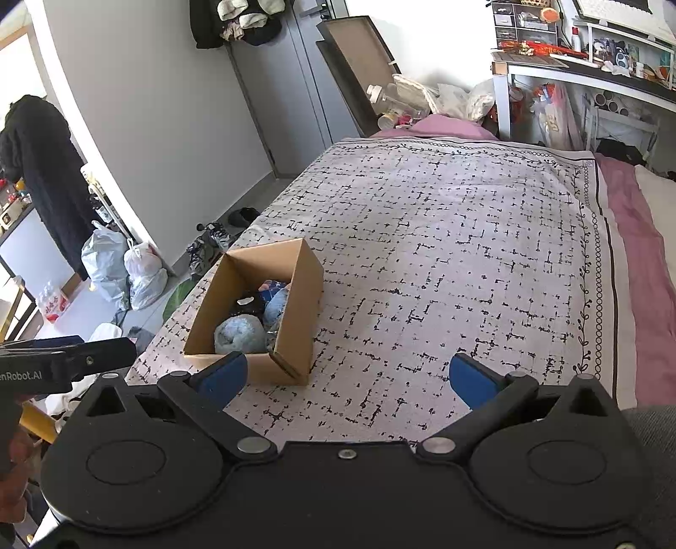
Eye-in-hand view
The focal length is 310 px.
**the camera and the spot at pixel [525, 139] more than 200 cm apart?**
no

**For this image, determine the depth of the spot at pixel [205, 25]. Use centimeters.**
104.2 cm

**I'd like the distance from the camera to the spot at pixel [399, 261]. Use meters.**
0.508 m

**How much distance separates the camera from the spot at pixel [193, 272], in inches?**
53.6 in

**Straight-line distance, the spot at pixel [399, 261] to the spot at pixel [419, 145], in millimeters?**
441 mm

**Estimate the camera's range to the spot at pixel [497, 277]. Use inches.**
17.0 in

